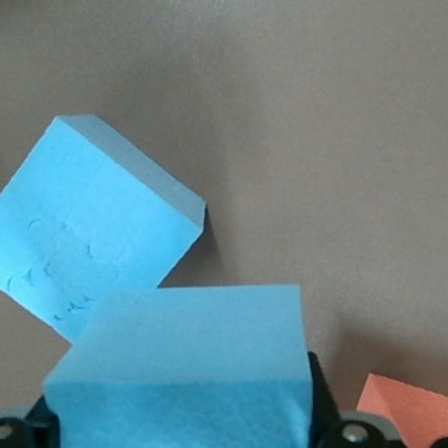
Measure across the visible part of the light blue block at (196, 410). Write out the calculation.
Real span ~ 5.6 cm
Endpoints: (51, 410), (312, 410)
Apparent span = 312 - 51 = 261 px
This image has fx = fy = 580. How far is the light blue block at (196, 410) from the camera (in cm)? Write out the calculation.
Distance from the camera = focal length * real span / apparent span = 580 * 5.6 / 261 = 12.4 cm
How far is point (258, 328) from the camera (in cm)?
14.7
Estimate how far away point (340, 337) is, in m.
0.260
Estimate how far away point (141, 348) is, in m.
0.134
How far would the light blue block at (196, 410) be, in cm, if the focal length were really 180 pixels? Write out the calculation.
Distance from the camera = focal length * real span / apparent span = 180 * 5.6 / 261 = 3.9 cm
